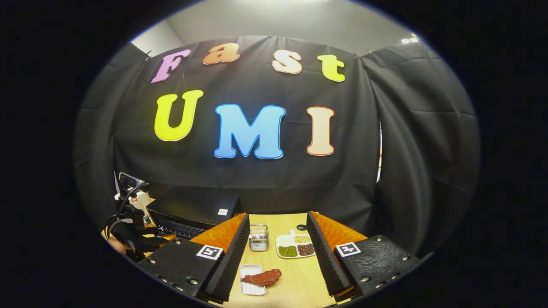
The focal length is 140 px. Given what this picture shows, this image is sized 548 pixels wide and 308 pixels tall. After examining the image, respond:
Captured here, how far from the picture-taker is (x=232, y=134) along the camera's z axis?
622 mm

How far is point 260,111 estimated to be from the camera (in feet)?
2.056

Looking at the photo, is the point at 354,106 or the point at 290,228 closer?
the point at 290,228

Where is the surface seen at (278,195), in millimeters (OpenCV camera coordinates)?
(20, 222, 680)

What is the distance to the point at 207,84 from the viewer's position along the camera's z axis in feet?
1.837

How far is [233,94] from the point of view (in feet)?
1.952

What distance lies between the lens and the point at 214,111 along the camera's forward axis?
591mm

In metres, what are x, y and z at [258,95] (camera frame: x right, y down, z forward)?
(-0.081, -0.351, 0.616)

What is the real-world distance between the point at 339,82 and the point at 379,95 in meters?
0.288

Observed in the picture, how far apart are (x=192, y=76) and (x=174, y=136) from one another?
398mm

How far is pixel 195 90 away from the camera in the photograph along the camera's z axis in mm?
549

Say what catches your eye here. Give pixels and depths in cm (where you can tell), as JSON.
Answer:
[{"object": "small white tray", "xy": [250, 270]}, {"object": "small metal basket", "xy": [257, 237], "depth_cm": 43.5}, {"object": "oven", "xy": [192, 210], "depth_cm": 37.2}]

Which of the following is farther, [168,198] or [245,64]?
[245,64]

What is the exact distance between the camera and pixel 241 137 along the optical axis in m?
0.630

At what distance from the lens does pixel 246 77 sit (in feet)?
1.941

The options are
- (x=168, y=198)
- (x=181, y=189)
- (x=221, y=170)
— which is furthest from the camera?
(x=221, y=170)

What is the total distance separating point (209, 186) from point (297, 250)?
1.727 feet

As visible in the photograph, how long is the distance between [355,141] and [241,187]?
2.240ft
